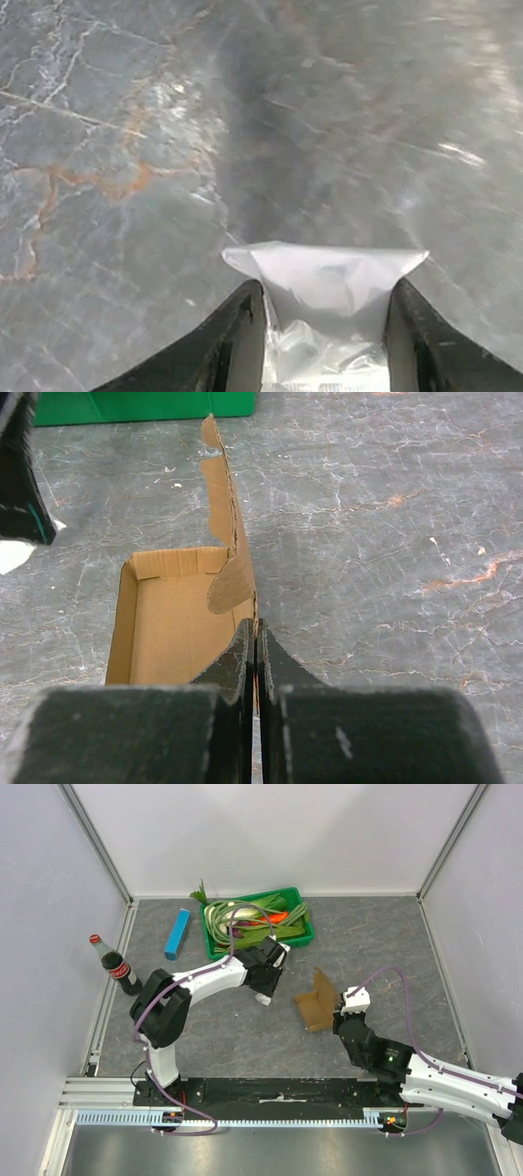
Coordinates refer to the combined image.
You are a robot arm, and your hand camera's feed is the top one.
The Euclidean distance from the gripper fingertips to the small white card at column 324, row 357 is 19 mm.
